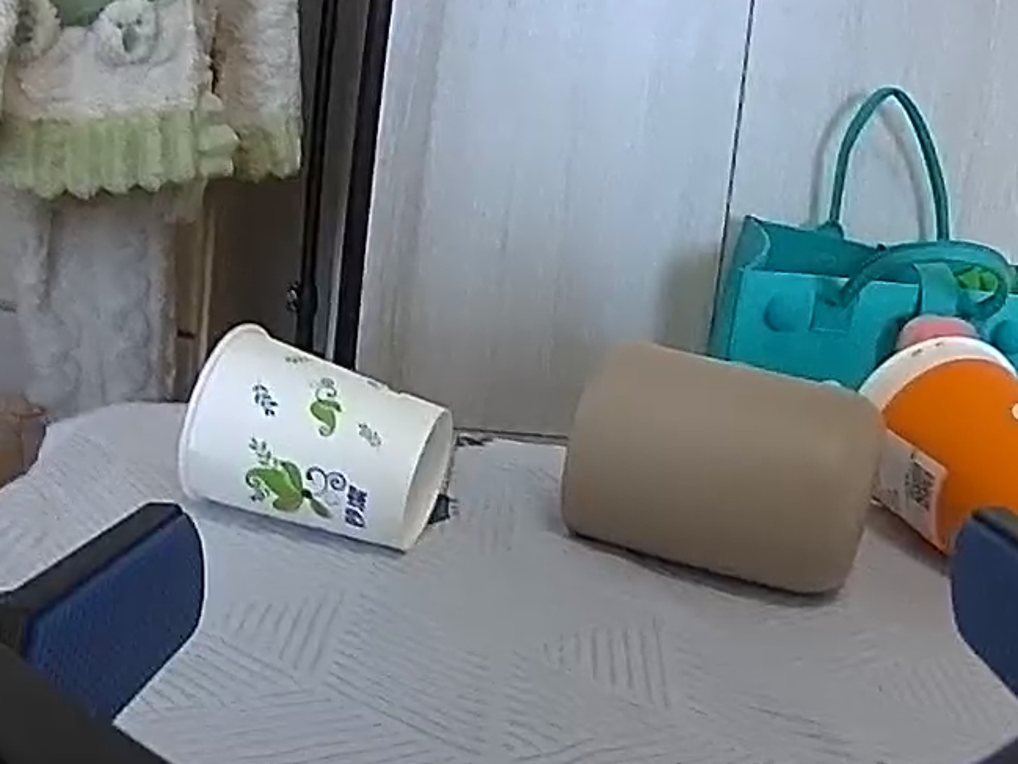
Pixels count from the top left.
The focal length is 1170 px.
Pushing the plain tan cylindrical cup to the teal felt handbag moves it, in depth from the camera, farther
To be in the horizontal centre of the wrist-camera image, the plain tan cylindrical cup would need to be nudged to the left.
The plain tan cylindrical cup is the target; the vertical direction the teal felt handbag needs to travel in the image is down.
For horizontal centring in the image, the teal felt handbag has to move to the left.
